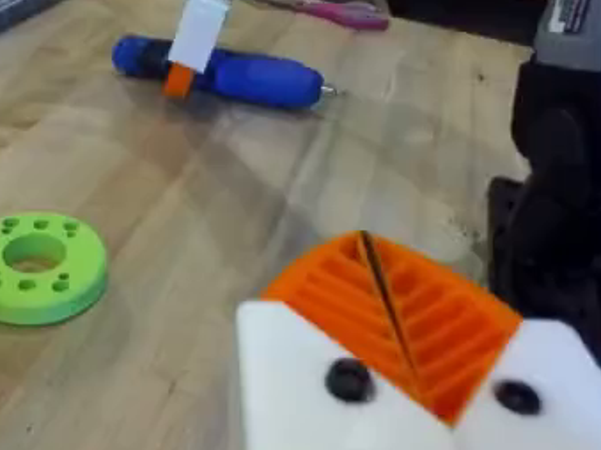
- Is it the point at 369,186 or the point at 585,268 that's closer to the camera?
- the point at 585,268
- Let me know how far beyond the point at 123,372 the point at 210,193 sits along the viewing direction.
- about 15.5cm
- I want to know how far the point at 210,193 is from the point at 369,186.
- about 13.8cm
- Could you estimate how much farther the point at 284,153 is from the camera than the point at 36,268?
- about 18.0cm
